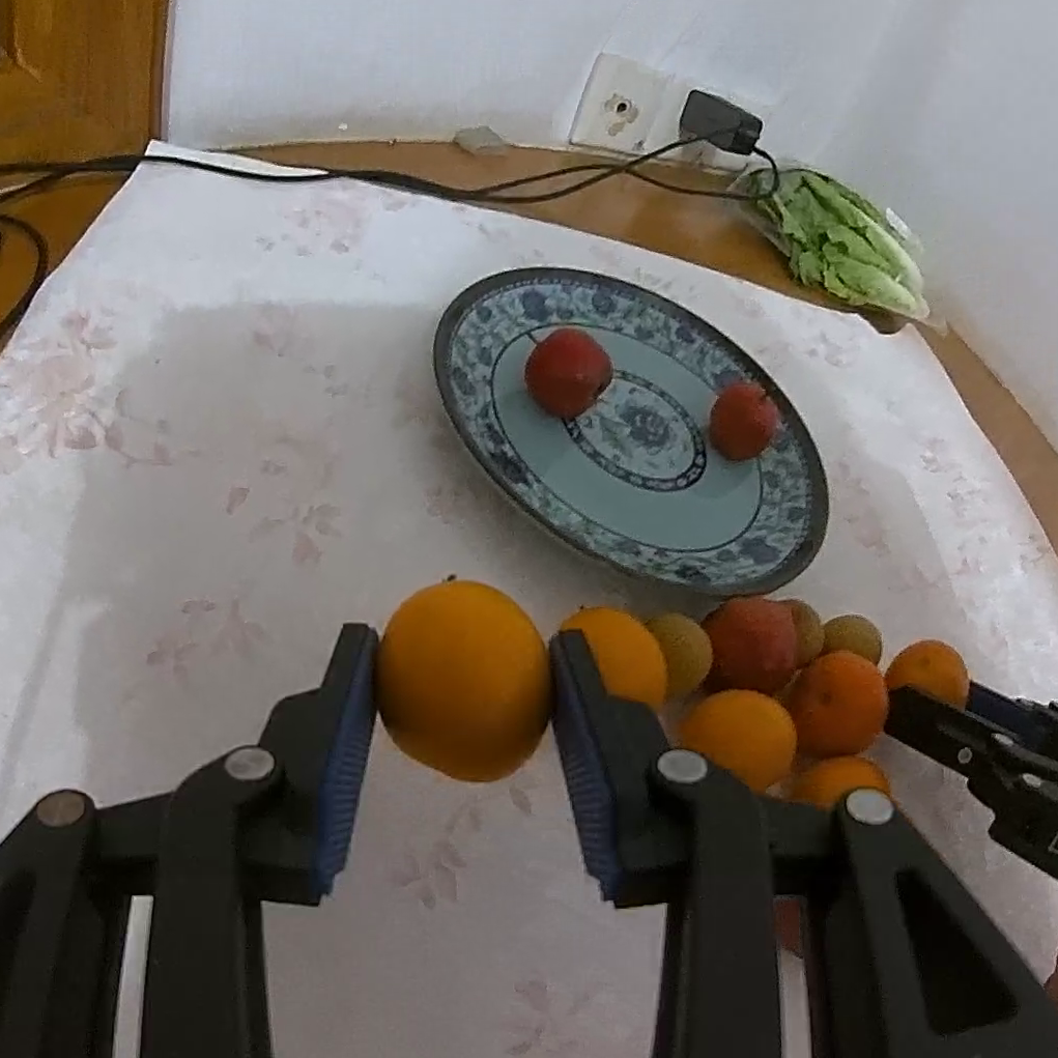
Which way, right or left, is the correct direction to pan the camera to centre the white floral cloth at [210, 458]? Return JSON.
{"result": "left"}
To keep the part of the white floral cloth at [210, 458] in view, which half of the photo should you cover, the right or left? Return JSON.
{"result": "right"}
